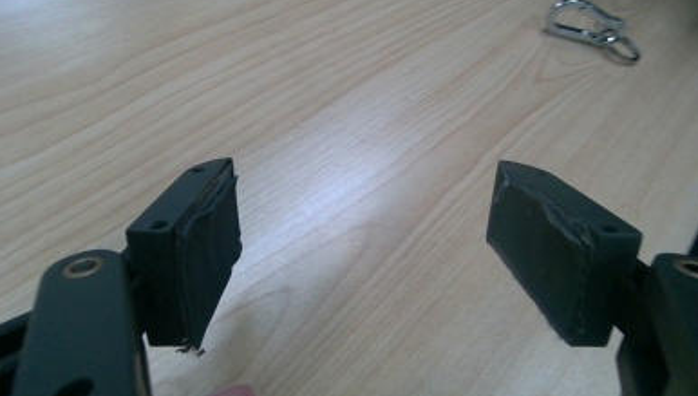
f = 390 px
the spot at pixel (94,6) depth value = 18.6 centimeters
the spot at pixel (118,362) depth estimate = 5.0 centimeters
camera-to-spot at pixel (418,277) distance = 14.4 centimeters
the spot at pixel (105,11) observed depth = 18.5 centimeters
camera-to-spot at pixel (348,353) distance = 12.5 centimeters
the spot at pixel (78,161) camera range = 14.2 centimeters
